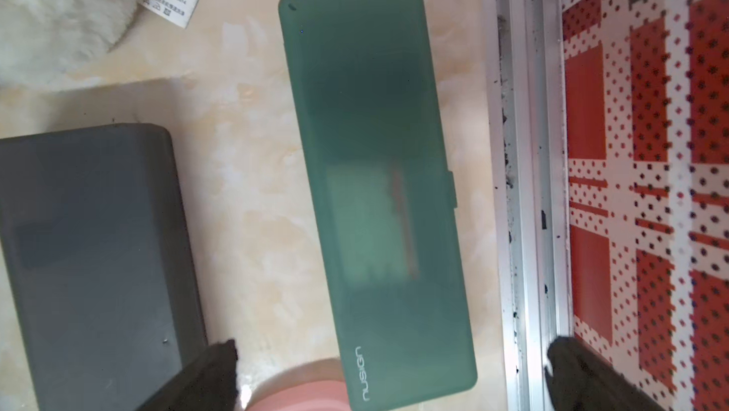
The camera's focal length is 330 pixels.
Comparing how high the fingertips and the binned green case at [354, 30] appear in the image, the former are lower.
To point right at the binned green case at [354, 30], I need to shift 0.7 inches left and 3.0 inches up.
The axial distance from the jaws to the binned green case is 4.5 inches.
